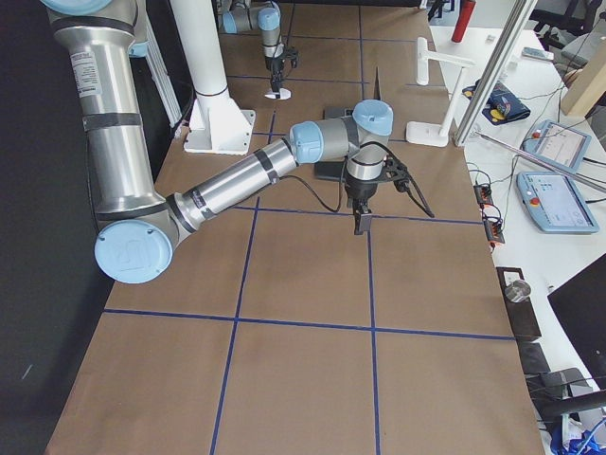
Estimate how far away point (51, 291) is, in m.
0.945
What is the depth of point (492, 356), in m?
0.963
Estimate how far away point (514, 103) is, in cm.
170.9
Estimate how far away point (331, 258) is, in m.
1.140
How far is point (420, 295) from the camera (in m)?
1.067
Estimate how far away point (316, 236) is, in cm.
118.7
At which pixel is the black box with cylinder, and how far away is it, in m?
(516, 290), 1.083 m
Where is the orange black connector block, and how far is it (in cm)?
(491, 215), 135.2 cm
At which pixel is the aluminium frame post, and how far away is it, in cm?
(460, 138), 141.1 cm
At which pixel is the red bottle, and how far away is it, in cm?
(465, 14), 200.7 cm
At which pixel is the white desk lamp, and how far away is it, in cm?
(429, 134), 144.8 cm
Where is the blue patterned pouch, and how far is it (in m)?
(503, 104), 1.716 m
